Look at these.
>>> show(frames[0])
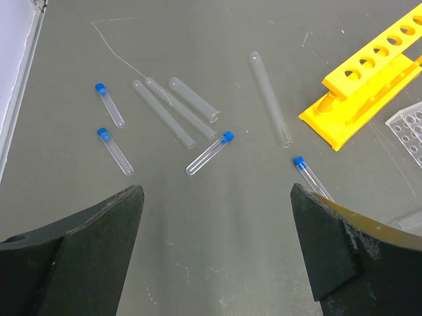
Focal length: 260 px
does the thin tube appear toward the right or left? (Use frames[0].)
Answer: left
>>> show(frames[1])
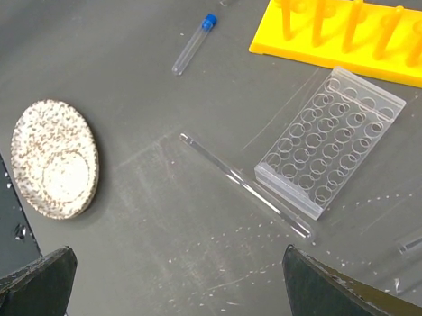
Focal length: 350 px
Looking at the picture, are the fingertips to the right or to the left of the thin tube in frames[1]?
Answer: left
